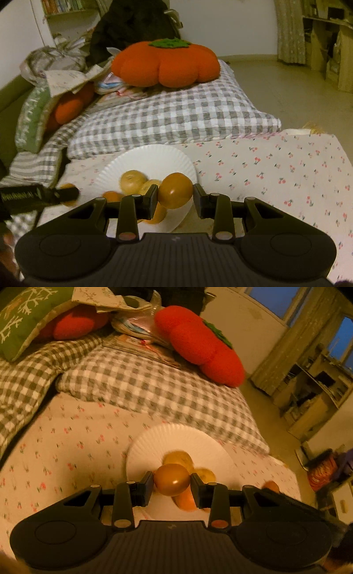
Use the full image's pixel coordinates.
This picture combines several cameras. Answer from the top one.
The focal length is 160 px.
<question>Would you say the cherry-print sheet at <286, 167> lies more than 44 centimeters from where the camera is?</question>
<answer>No.</answer>
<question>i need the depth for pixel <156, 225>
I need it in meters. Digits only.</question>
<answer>0.220</answer>
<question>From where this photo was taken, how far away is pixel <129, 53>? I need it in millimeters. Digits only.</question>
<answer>438</answer>
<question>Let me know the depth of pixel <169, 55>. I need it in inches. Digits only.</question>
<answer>15.9</answer>
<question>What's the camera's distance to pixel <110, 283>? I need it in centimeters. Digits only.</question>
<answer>3.2</answer>
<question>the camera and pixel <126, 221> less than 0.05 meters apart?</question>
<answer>No.</answer>
